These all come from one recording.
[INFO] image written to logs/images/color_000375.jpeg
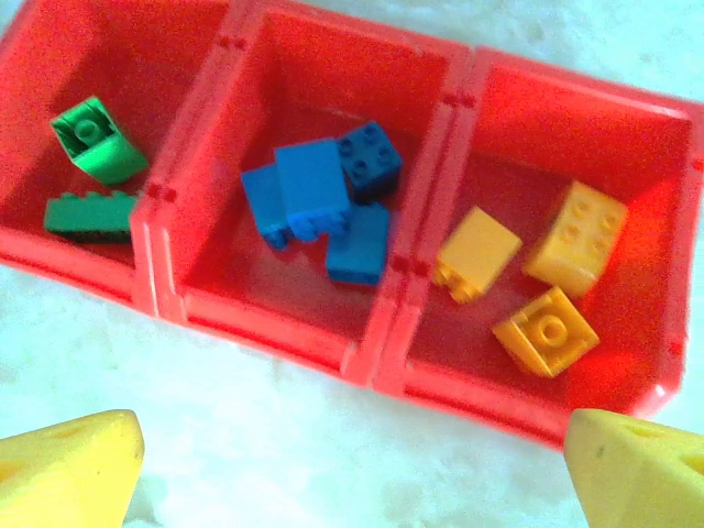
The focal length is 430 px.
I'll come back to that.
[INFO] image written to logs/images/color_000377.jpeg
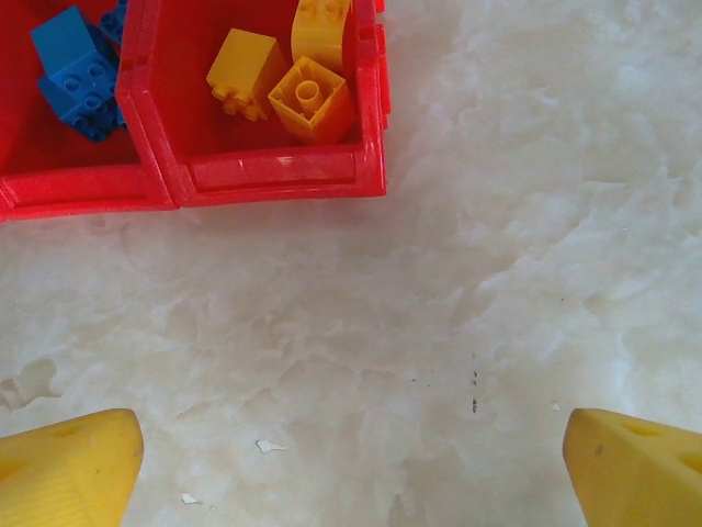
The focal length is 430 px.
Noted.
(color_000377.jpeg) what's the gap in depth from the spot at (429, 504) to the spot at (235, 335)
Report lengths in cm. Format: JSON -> {"estimate_cm": 3.8}
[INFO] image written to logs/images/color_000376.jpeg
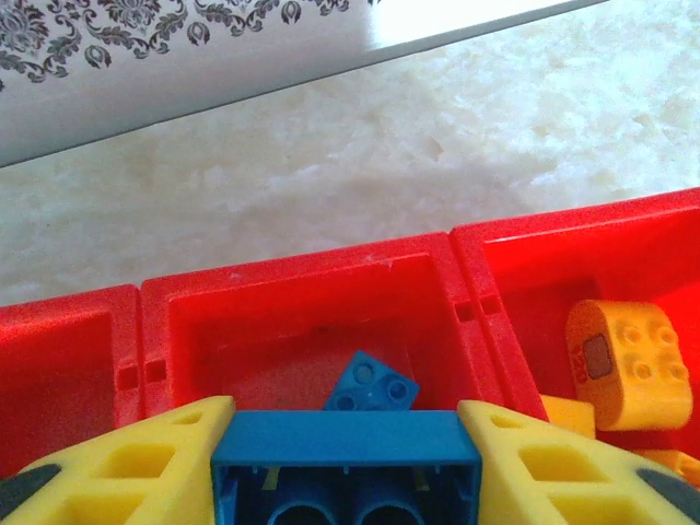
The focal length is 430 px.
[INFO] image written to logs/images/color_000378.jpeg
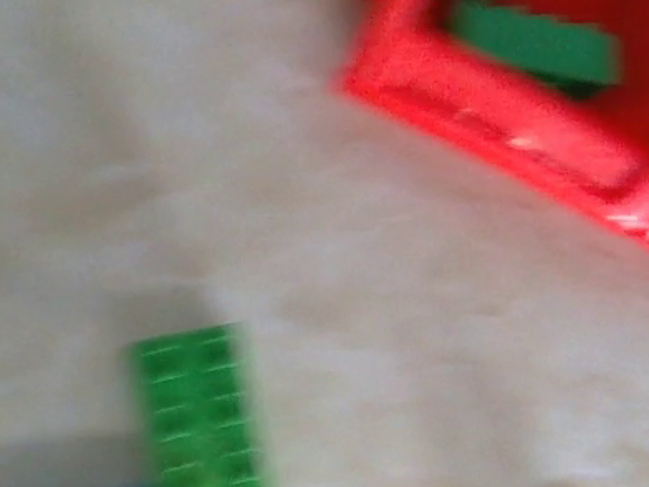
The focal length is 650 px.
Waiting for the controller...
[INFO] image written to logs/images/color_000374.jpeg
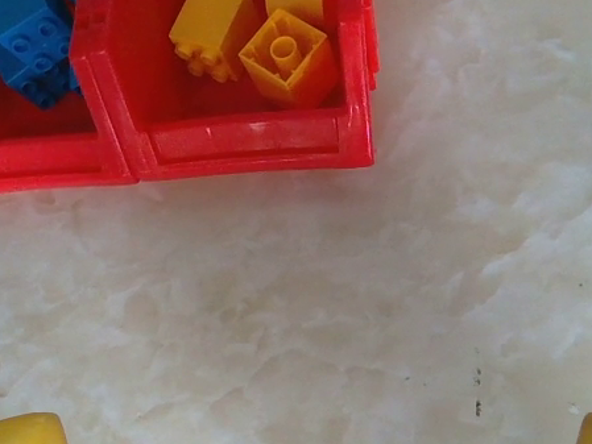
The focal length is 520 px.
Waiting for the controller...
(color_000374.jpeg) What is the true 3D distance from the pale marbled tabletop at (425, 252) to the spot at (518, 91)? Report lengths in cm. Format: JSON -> {"estimate_cm": 9.8}
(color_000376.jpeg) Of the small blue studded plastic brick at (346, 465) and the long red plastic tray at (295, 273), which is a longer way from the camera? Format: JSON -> {"estimate": "long red plastic tray"}
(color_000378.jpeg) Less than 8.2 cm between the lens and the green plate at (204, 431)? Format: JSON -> {"estimate": false}
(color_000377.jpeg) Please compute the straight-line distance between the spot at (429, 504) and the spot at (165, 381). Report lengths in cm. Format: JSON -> {"estimate_cm": 16.3}
